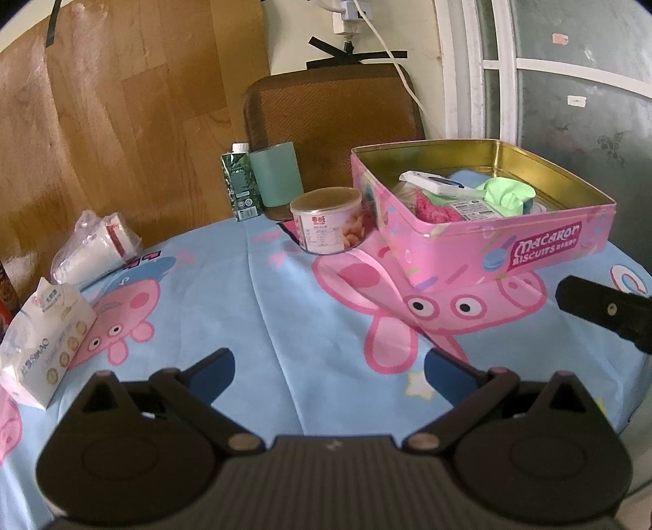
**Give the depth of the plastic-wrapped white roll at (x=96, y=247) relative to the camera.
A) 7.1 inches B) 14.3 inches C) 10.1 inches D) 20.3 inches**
B

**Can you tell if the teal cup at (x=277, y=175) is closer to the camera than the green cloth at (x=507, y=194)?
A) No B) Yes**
A

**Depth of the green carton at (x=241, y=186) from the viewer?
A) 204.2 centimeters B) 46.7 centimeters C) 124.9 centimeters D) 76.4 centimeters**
B

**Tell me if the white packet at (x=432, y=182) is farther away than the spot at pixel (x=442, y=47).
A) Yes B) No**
B

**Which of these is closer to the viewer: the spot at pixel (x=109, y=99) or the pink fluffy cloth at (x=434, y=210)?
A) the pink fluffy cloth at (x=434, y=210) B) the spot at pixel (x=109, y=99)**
A

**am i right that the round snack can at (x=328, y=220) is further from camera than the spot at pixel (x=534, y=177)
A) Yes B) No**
B

